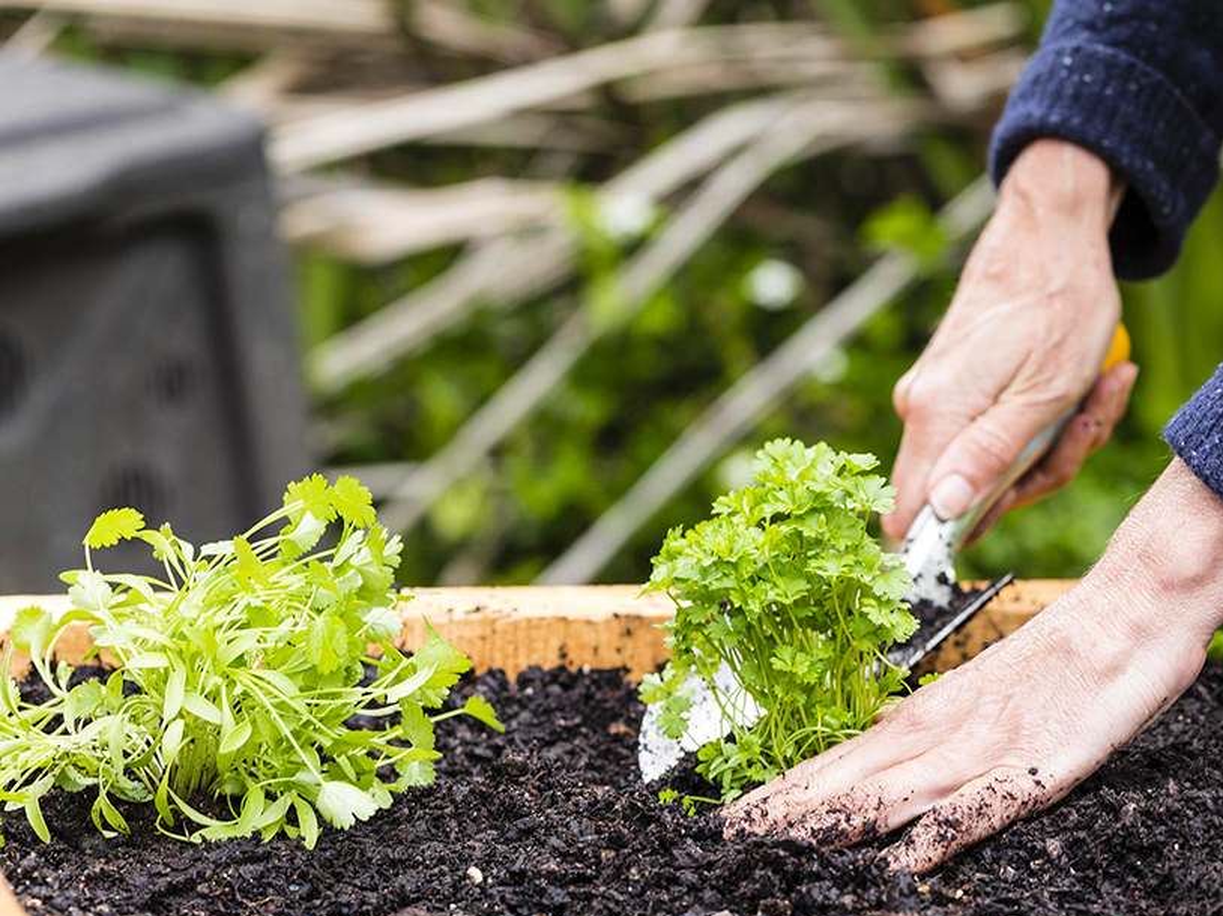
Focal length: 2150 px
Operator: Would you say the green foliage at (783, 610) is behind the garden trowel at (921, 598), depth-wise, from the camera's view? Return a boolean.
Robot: False
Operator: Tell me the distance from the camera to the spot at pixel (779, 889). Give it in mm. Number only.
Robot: 677
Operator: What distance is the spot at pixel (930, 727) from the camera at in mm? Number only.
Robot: 712
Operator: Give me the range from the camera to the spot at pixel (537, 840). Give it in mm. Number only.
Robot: 713
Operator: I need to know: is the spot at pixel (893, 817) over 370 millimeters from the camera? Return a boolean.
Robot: True
